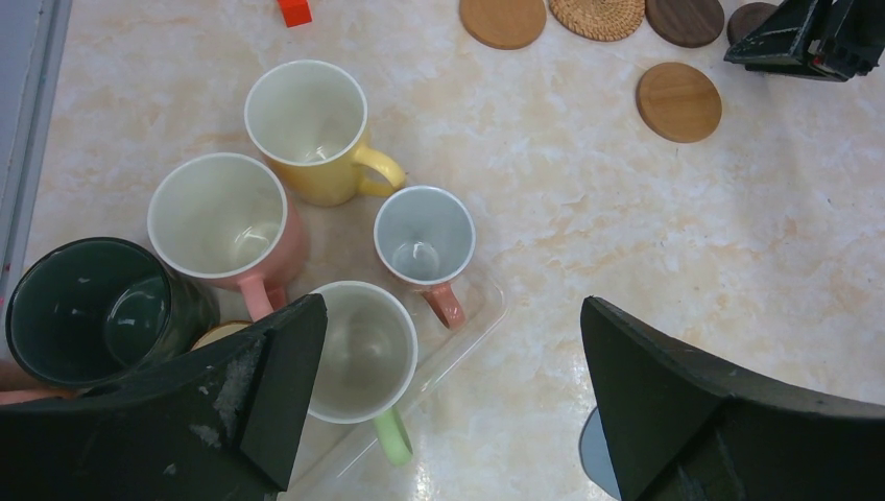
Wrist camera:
Q1. If I stand where the camera is, which way do I move my hand to go from the pink handle at (440, 297) to the yellow cup at (305, 101), left or right?
A1. left

Q2. After the pink handle at (440, 297) and the yellow cup at (305, 101) trade places, the yellow cup at (305, 101) ends up on which side of where it started in the image, right or left?
A2. right

Q3. If the wrist turned the camera toward the round tan wooden coaster at (677, 94), would it be turning left or right?
A3. right

Q4. Relative to the round tan wooden coaster at (677, 94), is steering to the left a move toward or away from it?
A4. away from

